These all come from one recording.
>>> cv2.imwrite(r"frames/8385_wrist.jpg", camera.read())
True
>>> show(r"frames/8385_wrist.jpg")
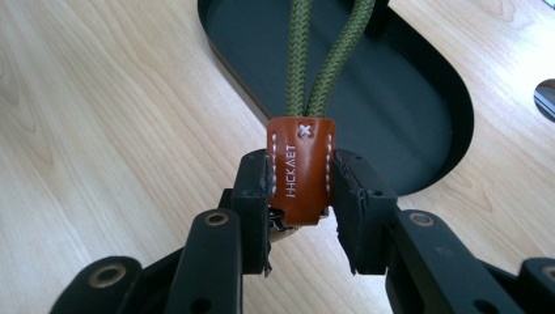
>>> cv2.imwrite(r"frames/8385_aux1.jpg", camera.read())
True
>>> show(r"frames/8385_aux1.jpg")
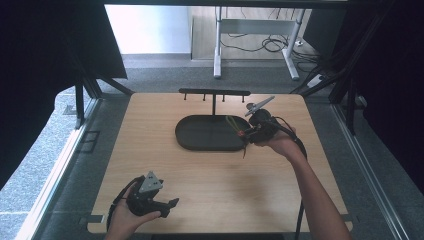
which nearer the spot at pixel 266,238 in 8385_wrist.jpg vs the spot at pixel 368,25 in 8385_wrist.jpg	The spot at pixel 266,238 in 8385_wrist.jpg
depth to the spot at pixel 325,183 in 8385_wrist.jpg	10.0 cm
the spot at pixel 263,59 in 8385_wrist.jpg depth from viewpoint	28.9 cm
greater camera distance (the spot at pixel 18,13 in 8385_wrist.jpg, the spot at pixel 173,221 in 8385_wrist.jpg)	The spot at pixel 18,13 in 8385_wrist.jpg
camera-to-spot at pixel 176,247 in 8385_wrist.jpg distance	24.1 cm
